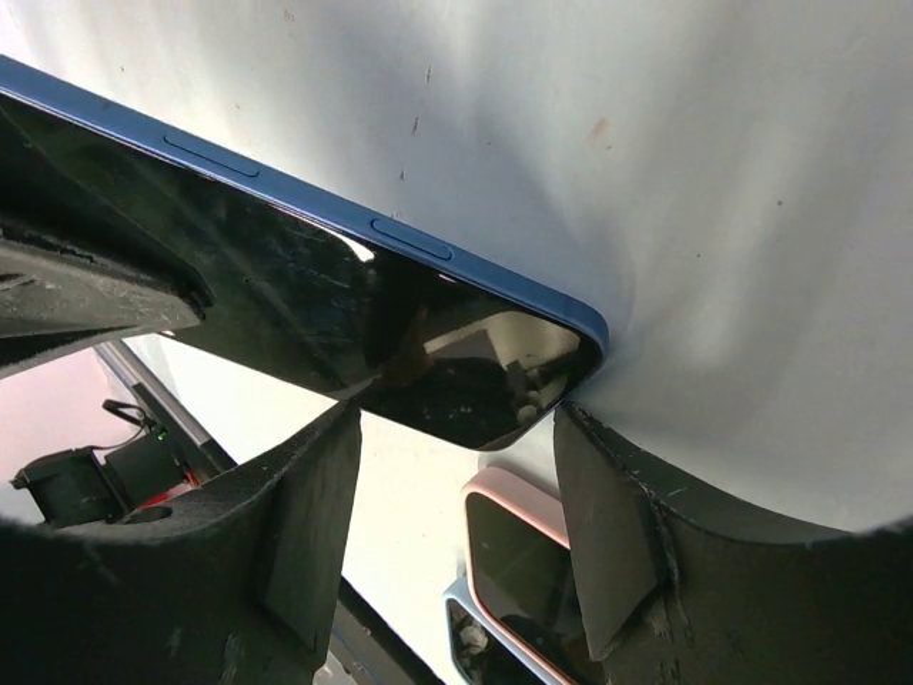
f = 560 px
fingers to the pink phone case seen at (x=505, y=488) how far
Spell it out.
Forty-six millimetres

